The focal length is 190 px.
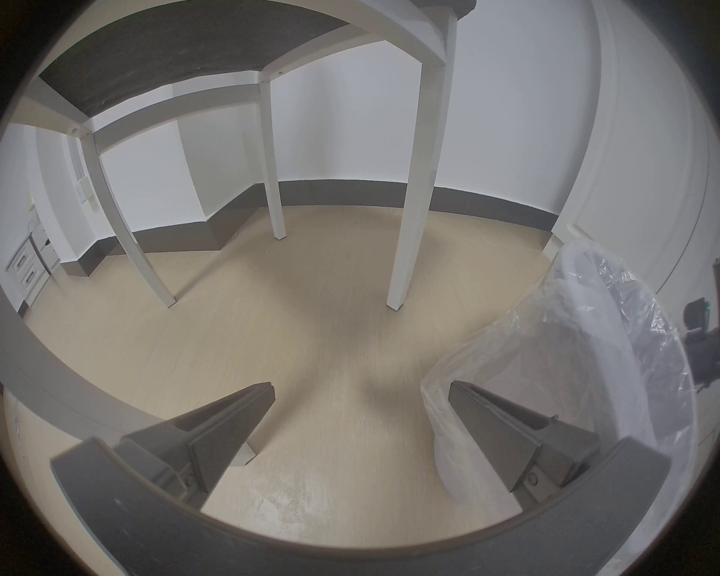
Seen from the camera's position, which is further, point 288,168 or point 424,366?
point 288,168

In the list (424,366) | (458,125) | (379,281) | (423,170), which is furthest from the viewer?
(458,125)

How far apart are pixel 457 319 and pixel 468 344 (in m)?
0.056

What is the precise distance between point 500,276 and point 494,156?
17.74 inches

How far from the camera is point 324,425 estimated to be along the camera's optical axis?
0.216 metres

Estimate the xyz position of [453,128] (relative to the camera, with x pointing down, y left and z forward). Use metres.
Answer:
(-0.510, -0.297, 0.468)

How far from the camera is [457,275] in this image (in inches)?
16.92

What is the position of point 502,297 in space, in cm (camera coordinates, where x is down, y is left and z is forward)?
(1.9, -32.7, 38.6)

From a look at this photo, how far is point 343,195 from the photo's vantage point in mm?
646

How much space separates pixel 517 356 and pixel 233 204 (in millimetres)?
802

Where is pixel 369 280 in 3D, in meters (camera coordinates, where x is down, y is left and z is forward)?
(-0.018, -0.020, 0.406)

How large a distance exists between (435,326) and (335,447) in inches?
9.81

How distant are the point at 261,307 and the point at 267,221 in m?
0.374

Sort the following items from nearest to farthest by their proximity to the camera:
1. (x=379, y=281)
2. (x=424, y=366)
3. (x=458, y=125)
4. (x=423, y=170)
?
(x=423, y=170), (x=424, y=366), (x=379, y=281), (x=458, y=125)

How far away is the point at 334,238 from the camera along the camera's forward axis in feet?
1.689

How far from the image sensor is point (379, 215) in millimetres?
626

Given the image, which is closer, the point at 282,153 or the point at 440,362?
the point at 440,362

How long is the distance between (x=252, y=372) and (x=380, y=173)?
660 millimetres

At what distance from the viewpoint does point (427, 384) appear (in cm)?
25.6

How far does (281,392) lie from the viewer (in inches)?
9.52

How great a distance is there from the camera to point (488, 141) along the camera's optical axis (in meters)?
0.479

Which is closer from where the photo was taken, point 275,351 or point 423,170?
point 423,170

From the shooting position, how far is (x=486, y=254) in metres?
0.502
